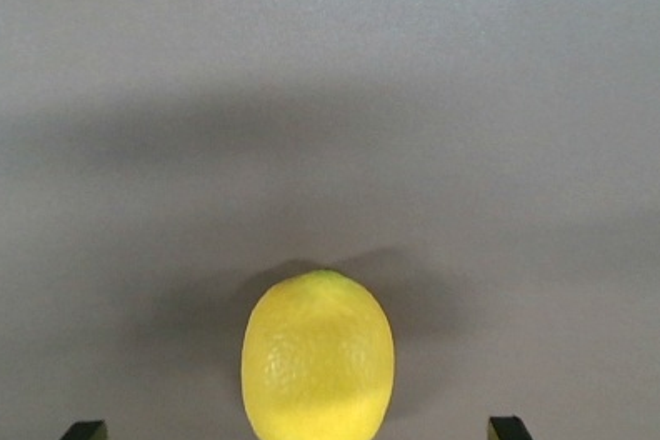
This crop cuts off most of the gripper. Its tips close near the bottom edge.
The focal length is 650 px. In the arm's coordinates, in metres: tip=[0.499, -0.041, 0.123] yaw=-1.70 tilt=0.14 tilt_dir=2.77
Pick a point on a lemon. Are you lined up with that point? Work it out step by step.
Lemon: pixel (317, 347)
Spot straight below the gripper: (320, 282)
Gap right in the picture ≈ -0.001 m
Gap up in the picture ≈ -0.019 m
Picture right, in the arm's axes = (cos(yaw), sin(yaw)) = (cos(-1.70), sin(-1.70)) = (-0.129, -0.992)
Picture up, in the arm's axes = (-sin(yaw), cos(yaw)) = (0.992, -0.129)
Move = gap right × picture right + gap up × picture up = -0.001 × (-0.129, -0.992) + (-0.019) × (0.992, -0.129) = (-0.019, 0.003) m
Goal = tip + move = (0.499, -0.041) + (-0.019, 0.003) = (0.480, -0.038) m
Distance to move = √((-0.019)² + 0.003²) = 0.019 m
Lined up (within 0.02 m)? 0.019 < 0.02, so yes
